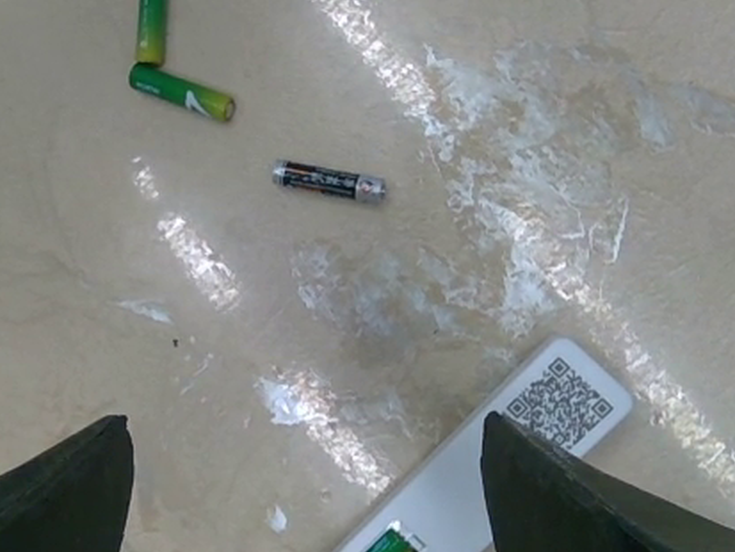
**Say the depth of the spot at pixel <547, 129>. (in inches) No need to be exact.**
approximately 10 in

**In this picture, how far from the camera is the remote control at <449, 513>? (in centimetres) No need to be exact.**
approximately 25 cm

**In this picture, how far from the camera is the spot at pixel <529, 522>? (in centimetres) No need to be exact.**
approximately 11 cm

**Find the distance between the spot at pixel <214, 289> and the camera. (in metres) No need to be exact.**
approximately 0.28 m

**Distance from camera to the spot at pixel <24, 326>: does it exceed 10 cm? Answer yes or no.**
yes

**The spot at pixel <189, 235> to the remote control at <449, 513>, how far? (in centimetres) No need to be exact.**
approximately 15 cm

